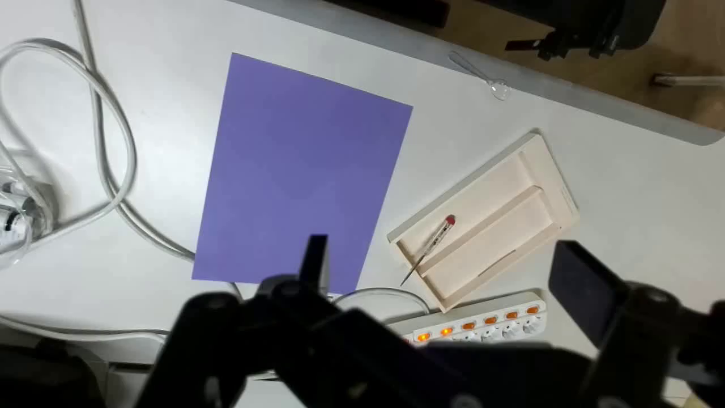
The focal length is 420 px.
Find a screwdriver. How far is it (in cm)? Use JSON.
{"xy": [449, 222], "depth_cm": 69.4}
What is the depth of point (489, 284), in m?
0.756
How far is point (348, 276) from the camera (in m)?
0.692
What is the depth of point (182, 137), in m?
0.557
